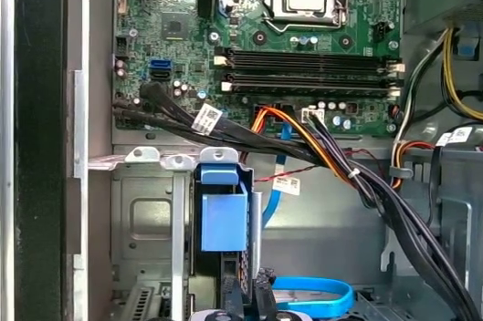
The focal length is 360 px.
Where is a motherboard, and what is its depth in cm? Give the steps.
Pixel: (246, 19)
Edge pixels: (115, 32), (399, 32)
Span in the image = 399 - 115 = 284 px
Actual span ~ 24.4 cm
Depth = focal length * actual span / span in the image = 360 * 24.4 / 284 = 30.9 cm
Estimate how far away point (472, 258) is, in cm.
23.1
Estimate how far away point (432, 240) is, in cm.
22.9
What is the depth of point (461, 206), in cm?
24.2
